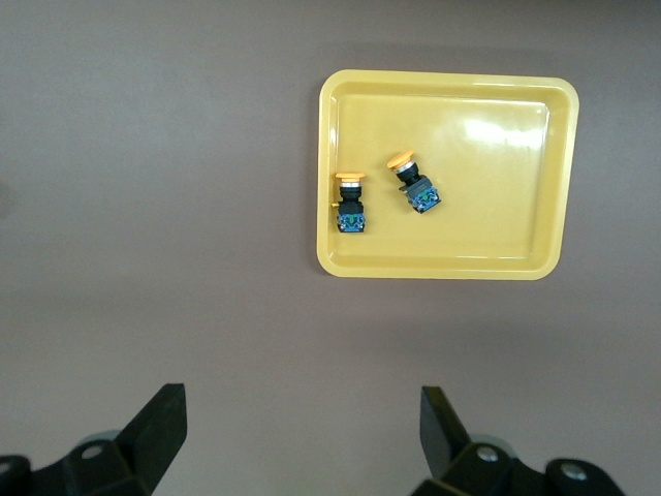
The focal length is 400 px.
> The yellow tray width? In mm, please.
About 338 mm
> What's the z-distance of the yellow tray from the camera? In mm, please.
About 560 mm
